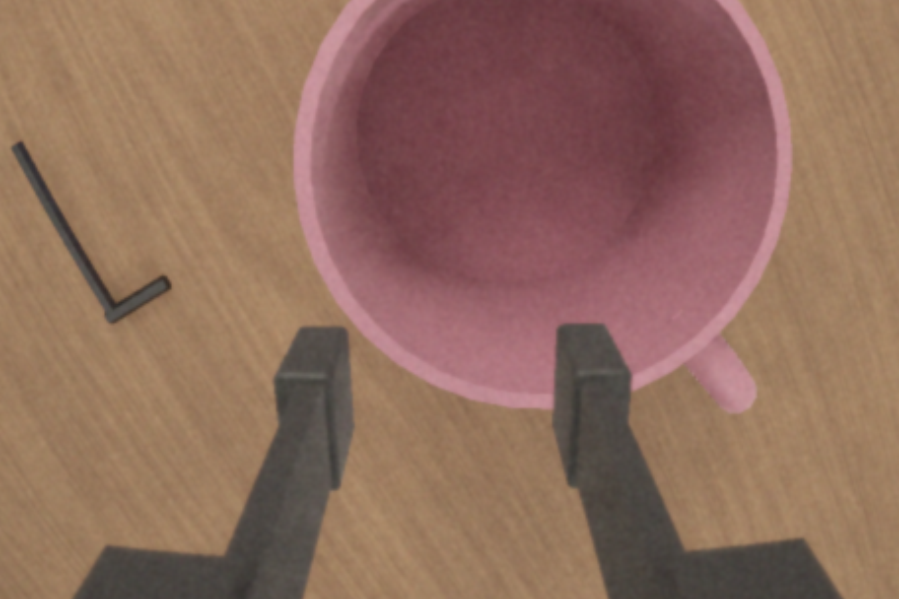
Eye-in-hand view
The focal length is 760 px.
Seen from the wrist camera, the mug is offset from the fingertips by 3 centimeters to the right.
Projected onto the approach axis, the distance from the fingertips to the mug comes to 10 centimeters.
The distance between the lens and the hex key is 22 centimeters.
From the hand camera's perspective, the mug is offset from the gripper centerline by 2 centimeters up.
To center point (466,6) on the tool axis, the gripper moves 0 centimeters to the right and 6 centimeters up.
